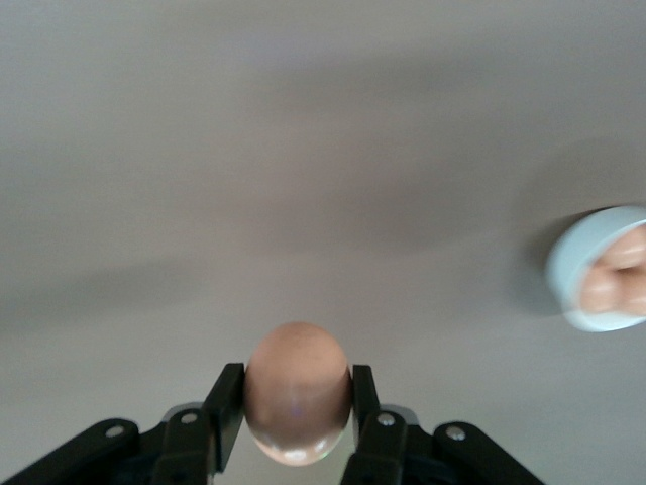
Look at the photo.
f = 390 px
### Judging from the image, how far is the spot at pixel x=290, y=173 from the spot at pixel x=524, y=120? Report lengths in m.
0.183

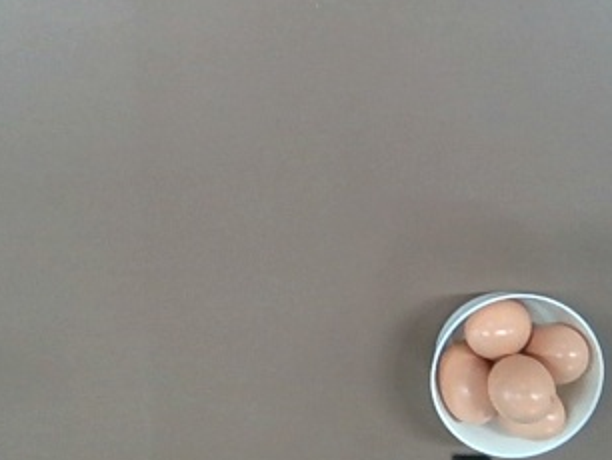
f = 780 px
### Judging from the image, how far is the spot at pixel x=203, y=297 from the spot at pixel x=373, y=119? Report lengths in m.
0.178

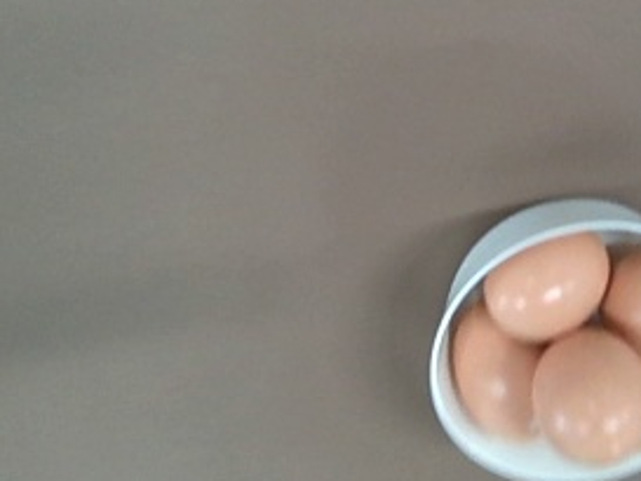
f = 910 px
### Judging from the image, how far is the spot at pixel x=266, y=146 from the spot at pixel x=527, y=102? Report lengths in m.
0.097

